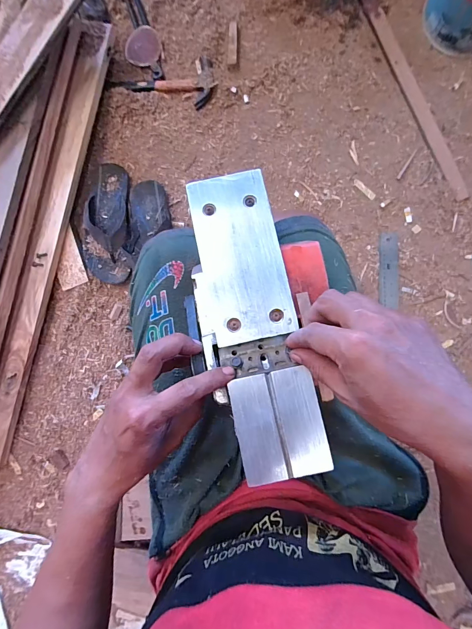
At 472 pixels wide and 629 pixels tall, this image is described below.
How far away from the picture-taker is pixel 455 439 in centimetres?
19.1

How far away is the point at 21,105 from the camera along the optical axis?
2.206ft

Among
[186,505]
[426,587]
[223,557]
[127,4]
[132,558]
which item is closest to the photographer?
[223,557]

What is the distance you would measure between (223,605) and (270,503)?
0.478ft

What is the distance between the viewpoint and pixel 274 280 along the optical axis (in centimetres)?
28.9

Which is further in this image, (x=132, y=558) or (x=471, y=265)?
(x=471, y=265)

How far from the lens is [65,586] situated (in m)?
0.272

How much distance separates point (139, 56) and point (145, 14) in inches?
5.33

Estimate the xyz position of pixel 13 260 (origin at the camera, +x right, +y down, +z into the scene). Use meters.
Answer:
(-0.504, -0.121, 0.714)

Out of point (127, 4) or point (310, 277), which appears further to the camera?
point (127, 4)

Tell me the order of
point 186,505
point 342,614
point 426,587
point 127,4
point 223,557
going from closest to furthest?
point 342,614
point 223,557
point 186,505
point 426,587
point 127,4

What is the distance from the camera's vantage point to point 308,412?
10.69 inches

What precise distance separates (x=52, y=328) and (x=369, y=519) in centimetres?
75.3

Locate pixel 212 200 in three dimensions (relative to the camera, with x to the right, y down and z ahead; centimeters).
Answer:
(-2.3, -11.0, 30.5)

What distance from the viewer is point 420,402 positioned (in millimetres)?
193

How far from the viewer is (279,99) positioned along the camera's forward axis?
2.482ft

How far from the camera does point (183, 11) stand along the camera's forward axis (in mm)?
798

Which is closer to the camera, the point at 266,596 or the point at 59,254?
the point at 266,596

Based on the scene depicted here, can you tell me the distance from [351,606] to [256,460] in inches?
4.32

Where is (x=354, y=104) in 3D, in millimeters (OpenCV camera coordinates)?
(278, -495, 742)

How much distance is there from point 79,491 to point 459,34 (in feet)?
3.444

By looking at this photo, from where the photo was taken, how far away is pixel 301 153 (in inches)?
29.33

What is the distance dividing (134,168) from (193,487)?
0.725 metres
